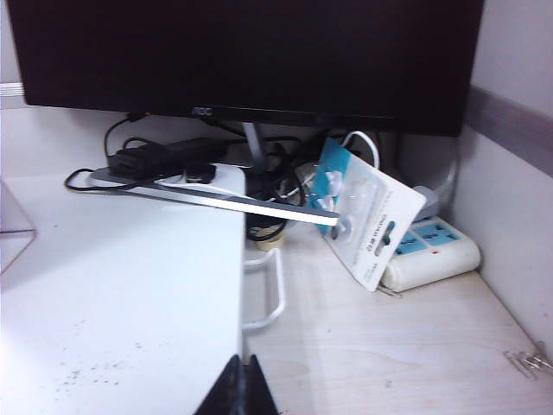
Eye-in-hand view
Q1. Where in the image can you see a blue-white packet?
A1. (366, 213)

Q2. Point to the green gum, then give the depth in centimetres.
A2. Green gum not visible.

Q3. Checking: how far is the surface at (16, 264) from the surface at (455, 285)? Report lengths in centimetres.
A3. 39.9 centimeters.

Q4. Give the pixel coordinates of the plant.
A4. Not in this picture.

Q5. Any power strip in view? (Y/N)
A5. Y.

